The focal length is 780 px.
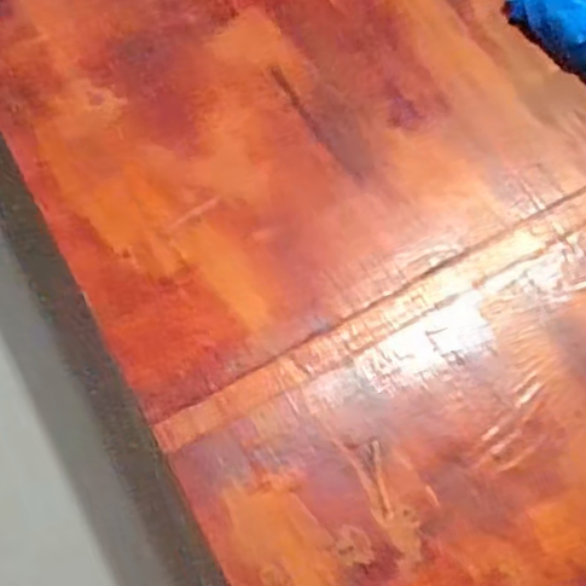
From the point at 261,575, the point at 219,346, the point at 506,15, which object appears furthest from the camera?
the point at 506,15

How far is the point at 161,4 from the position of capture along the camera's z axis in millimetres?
705

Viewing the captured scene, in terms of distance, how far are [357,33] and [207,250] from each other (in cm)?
23.2

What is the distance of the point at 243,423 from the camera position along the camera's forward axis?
580mm

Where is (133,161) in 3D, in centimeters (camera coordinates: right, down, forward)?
(-13.1, -10.8, 65.0)

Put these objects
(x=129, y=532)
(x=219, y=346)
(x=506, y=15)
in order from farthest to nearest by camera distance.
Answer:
(x=129, y=532) → (x=506, y=15) → (x=219, y=346)

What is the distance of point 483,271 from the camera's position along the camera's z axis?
1.994ft

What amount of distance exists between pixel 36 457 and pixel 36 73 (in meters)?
0.64

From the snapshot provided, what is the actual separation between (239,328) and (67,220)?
165mm

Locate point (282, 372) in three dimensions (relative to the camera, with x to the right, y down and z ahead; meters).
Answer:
(-0.008, 0.061, 0.590)

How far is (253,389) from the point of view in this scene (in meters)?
0.59

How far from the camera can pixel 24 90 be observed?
672 millimetres

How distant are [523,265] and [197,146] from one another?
0.28 m

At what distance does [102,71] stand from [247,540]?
1.349ft

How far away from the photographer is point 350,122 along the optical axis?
0.64m

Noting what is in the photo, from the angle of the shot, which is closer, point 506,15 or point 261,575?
point 261,575

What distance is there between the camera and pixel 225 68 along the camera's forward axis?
676 mm

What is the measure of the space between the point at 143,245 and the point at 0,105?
0.581 ft

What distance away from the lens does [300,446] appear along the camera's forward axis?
57.2 centimetres

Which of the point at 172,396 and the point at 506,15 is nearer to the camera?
the point at 172,396

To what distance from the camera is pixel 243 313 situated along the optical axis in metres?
0.61

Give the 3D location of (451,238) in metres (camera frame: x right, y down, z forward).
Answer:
(0.127, -0.043, 0.615)

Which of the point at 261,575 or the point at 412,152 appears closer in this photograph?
the point at 261,575
